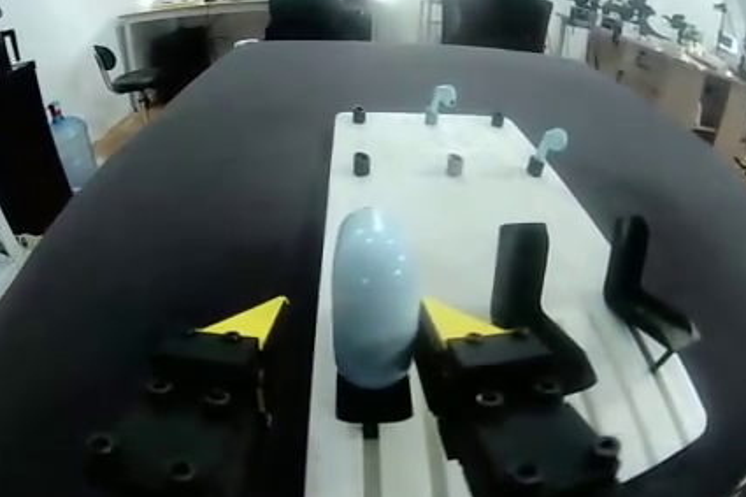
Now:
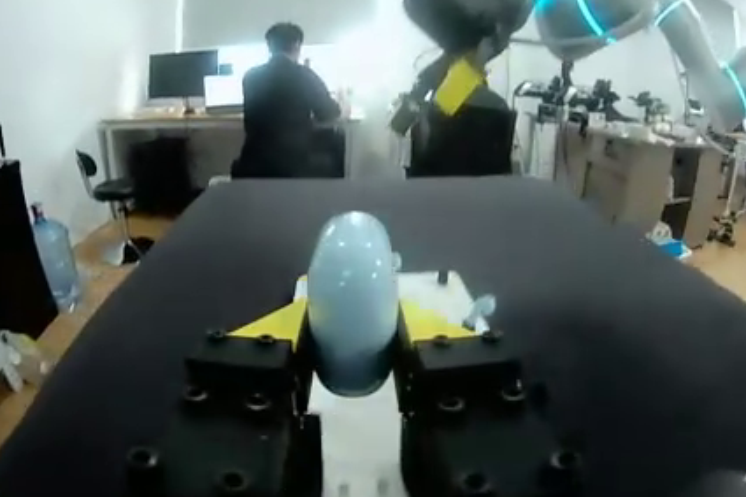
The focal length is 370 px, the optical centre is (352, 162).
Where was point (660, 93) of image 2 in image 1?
[694, 20]
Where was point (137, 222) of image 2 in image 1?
[159, 112]
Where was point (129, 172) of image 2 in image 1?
[148, 63]
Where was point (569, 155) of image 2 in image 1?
[600, 62]
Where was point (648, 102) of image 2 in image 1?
[682, 26]
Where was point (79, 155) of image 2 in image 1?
[97, 49]
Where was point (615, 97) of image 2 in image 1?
[650, 11]
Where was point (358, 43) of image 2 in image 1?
out of view
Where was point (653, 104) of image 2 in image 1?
[687, 29]
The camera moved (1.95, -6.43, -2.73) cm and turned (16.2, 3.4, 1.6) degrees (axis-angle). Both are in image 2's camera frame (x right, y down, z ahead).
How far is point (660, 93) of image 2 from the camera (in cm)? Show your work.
Same point in image 1: (694, 20)
Lens distortion: too large to triangulate
Depth ~ 243.5 cm
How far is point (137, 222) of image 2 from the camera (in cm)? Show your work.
Same point in image 1: (159, 112)
Lens distortion: too large to triangulate
Depth ~ 218.8 cm
